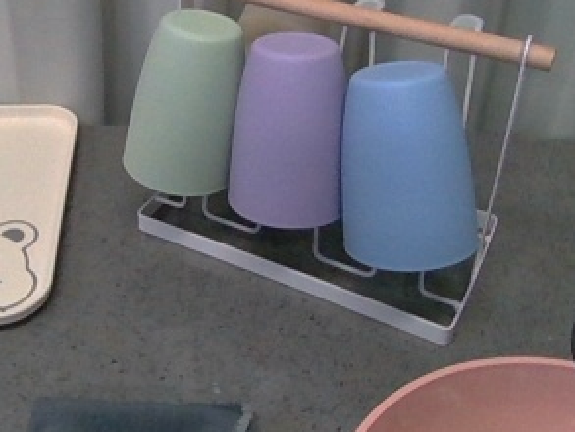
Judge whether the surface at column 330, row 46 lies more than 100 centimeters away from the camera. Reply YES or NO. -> NO.
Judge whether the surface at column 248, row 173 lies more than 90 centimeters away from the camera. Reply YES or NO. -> NO.
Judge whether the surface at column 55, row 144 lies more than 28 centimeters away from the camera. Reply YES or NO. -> YES.
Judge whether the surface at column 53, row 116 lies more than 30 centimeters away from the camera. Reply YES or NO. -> YES.
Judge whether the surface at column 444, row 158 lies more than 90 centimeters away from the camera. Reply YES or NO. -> NO.
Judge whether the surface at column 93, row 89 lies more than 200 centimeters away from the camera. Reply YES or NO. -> NO.
